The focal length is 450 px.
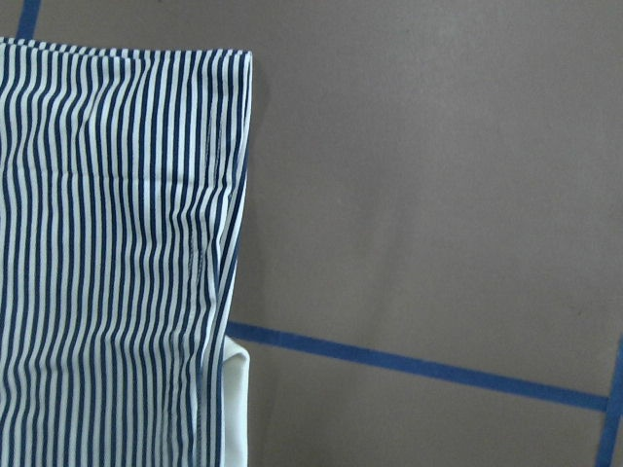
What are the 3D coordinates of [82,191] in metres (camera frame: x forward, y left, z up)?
(0.257, 0.132, 0.023)

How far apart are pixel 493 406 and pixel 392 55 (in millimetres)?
222

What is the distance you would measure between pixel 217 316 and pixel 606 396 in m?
0.241

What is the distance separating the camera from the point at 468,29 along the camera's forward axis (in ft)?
0.910

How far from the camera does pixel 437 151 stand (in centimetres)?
27.5

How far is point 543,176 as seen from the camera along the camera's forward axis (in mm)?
277

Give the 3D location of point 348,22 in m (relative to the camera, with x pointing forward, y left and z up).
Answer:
(0.274, -0.021, 0.127)

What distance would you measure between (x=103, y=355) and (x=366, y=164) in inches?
7.38

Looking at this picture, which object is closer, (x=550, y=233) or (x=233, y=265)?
(x=233, y=265)

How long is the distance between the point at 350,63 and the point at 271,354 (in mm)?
182

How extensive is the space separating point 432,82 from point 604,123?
111 millimetres

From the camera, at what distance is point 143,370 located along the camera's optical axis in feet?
0.826

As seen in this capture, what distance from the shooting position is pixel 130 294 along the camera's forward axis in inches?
10.06

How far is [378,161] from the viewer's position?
0.896 ft

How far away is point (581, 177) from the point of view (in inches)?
10.95

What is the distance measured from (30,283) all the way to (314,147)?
0.181 m

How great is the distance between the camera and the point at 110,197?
25.7cm

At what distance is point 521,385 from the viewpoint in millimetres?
274

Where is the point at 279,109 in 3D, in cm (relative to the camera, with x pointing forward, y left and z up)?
(27.1, 2.0, 7.4)

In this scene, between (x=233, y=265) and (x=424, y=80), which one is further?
(x=424, y=80)
